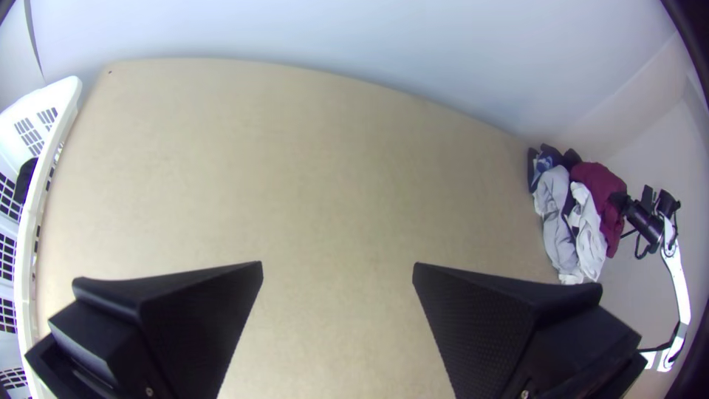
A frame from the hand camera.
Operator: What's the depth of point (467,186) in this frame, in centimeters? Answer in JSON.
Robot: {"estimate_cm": 41.6}
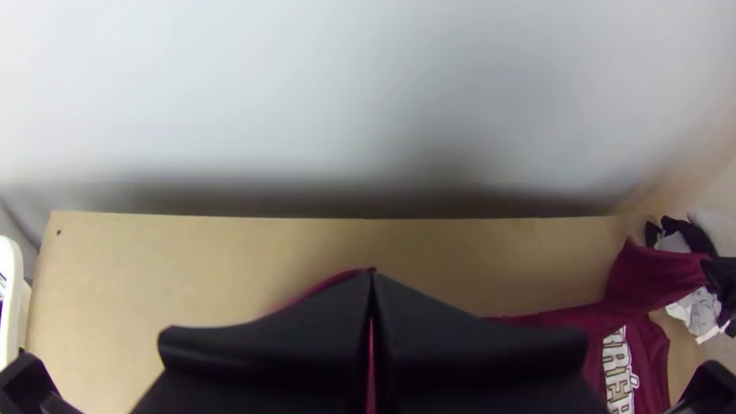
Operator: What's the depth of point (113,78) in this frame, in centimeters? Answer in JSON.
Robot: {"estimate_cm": 23.8}
